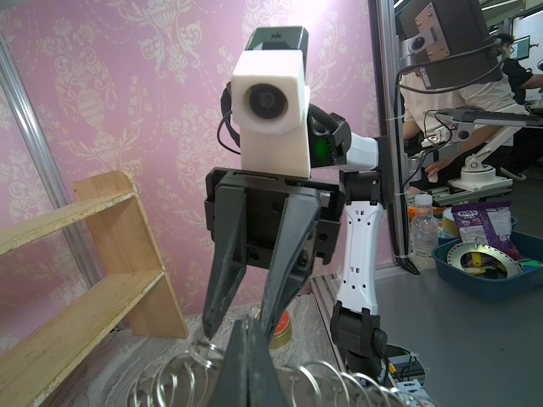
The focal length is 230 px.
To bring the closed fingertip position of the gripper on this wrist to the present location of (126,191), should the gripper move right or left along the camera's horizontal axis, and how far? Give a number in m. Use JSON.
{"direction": "left", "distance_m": 0.343}

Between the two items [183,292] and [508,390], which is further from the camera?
[183,292]

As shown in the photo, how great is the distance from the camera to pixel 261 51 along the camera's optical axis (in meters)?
0.103

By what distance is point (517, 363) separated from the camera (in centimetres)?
46.5

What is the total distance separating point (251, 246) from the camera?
175mm

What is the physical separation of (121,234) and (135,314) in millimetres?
256

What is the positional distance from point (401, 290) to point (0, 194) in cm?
108.5

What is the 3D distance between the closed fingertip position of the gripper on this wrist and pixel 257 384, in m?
0.032

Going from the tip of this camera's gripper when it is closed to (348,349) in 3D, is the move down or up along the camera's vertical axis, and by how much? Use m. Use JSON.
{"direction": "down", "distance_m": 0.190}

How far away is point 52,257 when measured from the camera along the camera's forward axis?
61.5 cm

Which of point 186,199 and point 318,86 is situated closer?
point 318,86

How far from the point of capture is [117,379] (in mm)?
561

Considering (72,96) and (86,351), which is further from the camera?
(72,96)

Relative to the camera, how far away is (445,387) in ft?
1.465

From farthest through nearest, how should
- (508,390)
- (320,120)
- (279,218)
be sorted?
1. (508,390)
2. (320,120)
3. (279,218)

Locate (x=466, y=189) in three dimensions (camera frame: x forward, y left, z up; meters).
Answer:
(1.114, -0.858, 0.062)

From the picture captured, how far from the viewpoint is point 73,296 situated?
0.663 m

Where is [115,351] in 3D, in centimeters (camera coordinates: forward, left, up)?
(64.9, 47.3, -41.9)

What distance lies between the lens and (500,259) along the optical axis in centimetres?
65.3

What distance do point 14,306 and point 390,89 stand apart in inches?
42.39

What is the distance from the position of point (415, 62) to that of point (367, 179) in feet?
1.199

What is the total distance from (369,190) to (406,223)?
0.351 metres

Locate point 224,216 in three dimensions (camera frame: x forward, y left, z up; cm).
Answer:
(14.0, 3.0, -0.7)

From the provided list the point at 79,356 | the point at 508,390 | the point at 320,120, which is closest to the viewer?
the point at 320,120

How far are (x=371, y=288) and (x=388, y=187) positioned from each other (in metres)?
0.179

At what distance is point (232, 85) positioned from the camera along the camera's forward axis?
0.351 ft

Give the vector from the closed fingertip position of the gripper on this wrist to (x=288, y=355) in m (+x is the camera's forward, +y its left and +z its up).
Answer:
(0.457, -0.047, -0.285)
